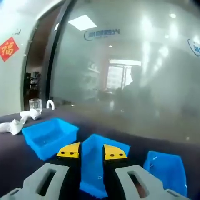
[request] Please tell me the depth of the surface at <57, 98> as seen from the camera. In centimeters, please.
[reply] About 61.2 cm.
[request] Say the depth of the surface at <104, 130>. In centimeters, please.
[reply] About 39.5 cm.
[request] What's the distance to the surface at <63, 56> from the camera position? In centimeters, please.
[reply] About 54.7 cm.
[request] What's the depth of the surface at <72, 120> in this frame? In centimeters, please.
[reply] About 44.6 cm.
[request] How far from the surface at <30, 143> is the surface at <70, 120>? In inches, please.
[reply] About 10.8 in.
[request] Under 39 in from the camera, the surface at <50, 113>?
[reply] Yes.
